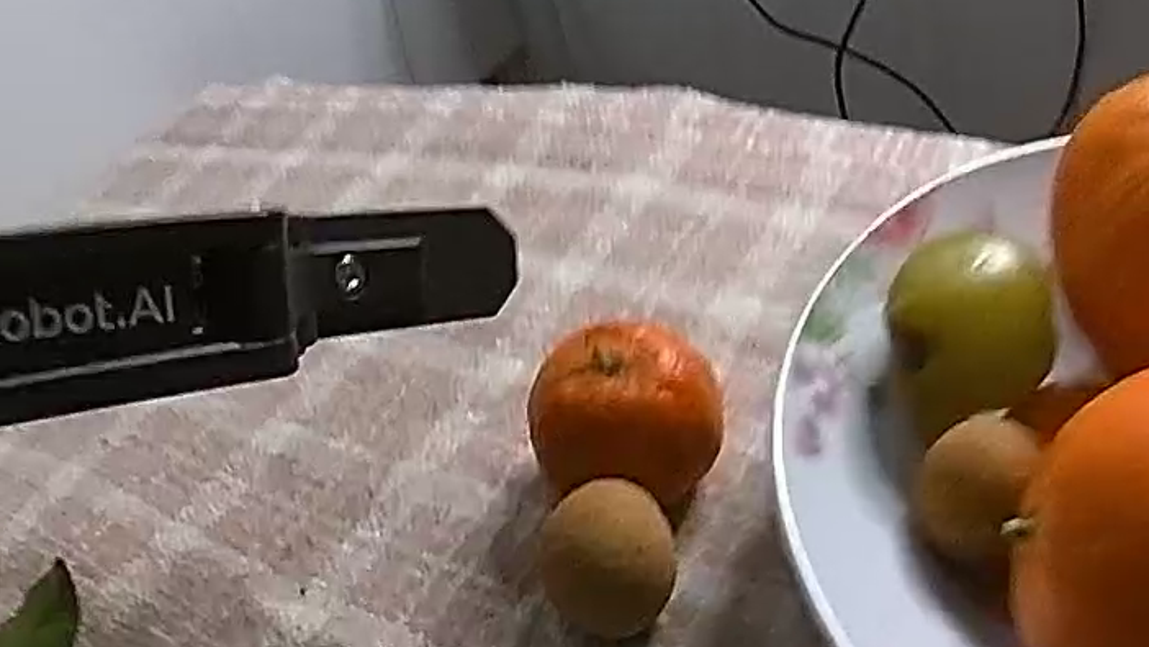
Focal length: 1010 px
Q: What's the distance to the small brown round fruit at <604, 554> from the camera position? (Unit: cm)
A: Measured from the camera, the small brown round fruit at <604, 554> is 17.8 centimeters away.
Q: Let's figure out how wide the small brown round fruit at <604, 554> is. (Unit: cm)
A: To fit around the small brown round fruit at <604, 554>, the fingers should spread 2.5 centimeters.
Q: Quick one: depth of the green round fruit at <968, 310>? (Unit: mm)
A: The green round fruit at <968, 310> sits 159 millimeters from the camera.
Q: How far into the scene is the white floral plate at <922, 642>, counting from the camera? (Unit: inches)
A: The white floral plate at <922, 642> is at a depth of 5.6 inches.
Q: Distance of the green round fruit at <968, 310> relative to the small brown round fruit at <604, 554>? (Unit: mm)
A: Taking depth into account, the small brown round fruit at <604, 554> and the green round fruit at <968, 310> are 78 millimeters apart.
